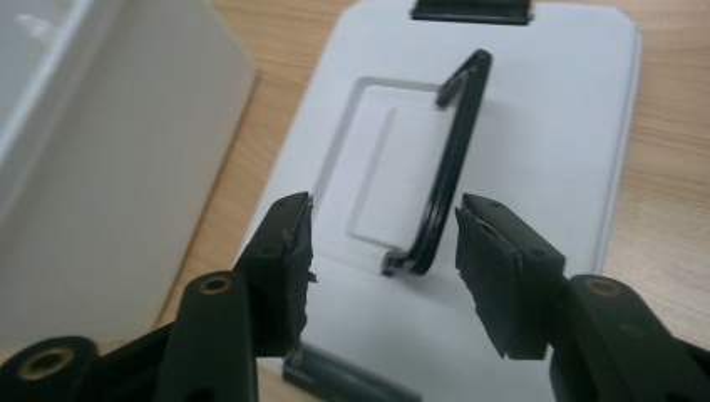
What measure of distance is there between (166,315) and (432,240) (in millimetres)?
194

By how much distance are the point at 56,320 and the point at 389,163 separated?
7.41 inches

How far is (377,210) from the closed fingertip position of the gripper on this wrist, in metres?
0.08

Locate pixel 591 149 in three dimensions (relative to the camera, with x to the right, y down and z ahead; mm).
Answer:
(110, -23, 167)

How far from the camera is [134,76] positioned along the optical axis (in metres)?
0.19

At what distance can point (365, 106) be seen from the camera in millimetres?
218

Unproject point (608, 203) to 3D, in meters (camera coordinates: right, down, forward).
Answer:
(0.114, 0.001, 0.162)

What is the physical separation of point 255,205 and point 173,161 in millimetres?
57

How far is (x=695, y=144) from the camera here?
178 millimetres

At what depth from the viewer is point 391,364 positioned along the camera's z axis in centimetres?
16.6

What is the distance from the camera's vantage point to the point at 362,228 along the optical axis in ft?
0.64

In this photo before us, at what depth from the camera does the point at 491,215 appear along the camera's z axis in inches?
3.47

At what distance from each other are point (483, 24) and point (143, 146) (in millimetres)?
203

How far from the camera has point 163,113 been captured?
0.21 m

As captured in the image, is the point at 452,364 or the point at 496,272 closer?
the point at 496,272

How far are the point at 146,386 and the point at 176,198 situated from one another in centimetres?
19.2

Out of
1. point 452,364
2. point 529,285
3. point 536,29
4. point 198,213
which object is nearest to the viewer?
point 529,285

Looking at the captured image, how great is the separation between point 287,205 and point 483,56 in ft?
0.38

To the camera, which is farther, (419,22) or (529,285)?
(419,22)

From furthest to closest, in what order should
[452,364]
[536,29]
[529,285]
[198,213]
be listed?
[198,213] → [536,29] → [452,364] → [529,285]

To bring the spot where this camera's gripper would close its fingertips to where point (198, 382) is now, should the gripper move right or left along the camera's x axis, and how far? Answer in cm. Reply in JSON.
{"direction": "left", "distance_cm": 3.0}

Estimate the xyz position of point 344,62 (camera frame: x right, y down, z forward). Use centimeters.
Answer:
(-0.6, -8.6, 22.7)

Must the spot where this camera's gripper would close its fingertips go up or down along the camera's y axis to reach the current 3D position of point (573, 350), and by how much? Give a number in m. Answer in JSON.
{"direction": "down", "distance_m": 0.020}

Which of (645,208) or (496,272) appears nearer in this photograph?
(496,272)

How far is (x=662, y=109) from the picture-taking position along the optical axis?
18.7 centimetres

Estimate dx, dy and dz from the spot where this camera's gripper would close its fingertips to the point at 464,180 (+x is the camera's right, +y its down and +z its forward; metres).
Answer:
(0.046, -0.017, 0.069)

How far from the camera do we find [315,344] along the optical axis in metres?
0.18
